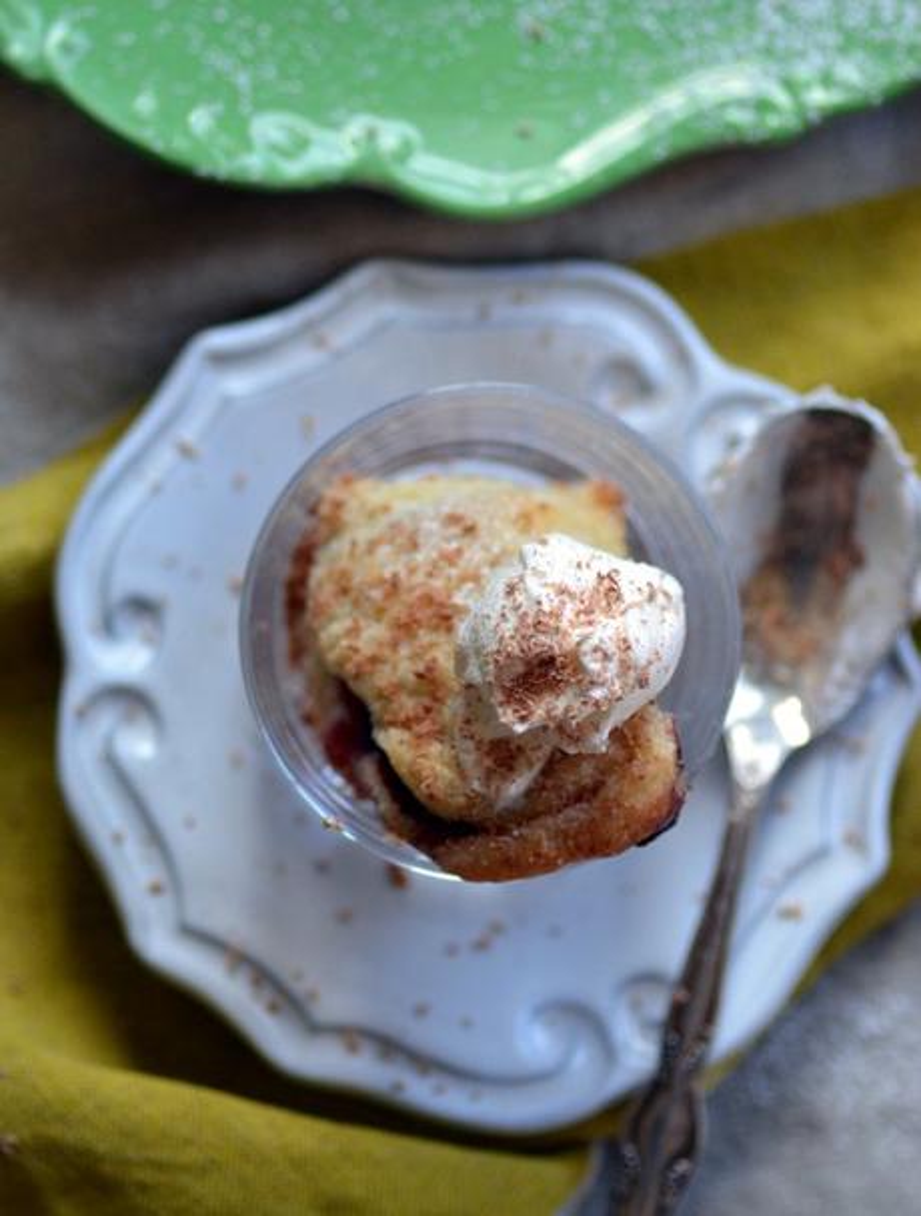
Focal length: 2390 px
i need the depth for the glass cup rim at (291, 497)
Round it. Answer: It's 0.39 metres away.
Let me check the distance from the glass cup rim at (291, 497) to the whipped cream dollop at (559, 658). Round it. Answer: Estimated: 0.07 metres.
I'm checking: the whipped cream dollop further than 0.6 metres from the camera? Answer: No
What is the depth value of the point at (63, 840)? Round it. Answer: 0.42 metres, roughly.
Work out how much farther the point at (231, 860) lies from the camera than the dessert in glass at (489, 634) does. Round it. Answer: by 0.06 metres
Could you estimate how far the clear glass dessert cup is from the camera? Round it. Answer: Looks like 0.41 metres.
